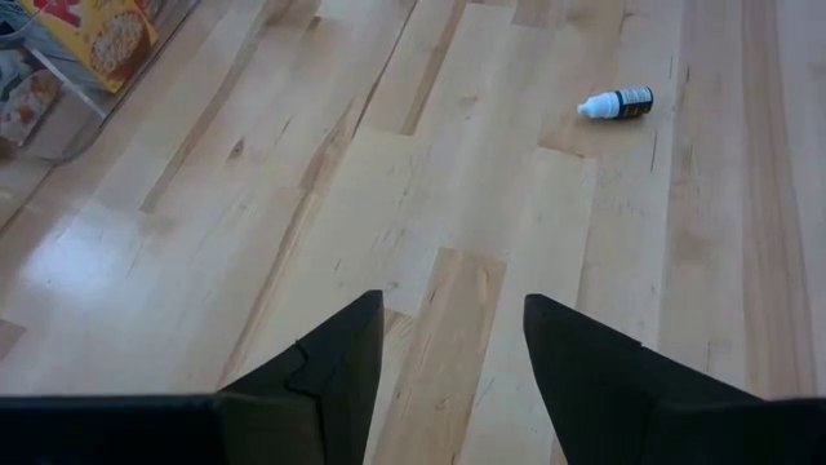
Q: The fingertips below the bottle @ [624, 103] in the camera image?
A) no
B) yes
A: B
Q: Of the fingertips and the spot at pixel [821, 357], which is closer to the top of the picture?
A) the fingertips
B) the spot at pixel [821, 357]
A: A
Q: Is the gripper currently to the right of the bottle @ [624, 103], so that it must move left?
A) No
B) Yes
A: A
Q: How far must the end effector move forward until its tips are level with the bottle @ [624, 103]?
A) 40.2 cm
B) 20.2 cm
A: B
